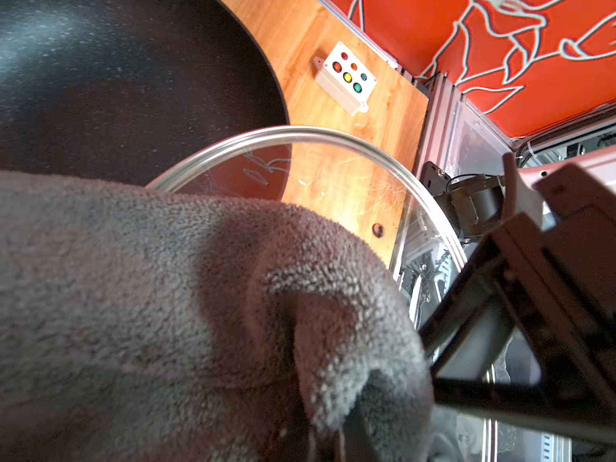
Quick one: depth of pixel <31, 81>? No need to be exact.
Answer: The distance between the lens and pixel <31, 81> is 25 cm.
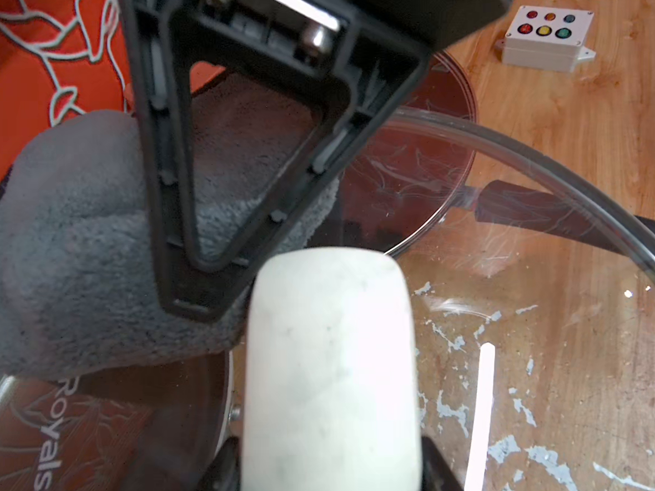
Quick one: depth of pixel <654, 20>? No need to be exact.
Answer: The distance between the lens and pixel <654, 20> is 44 cm.
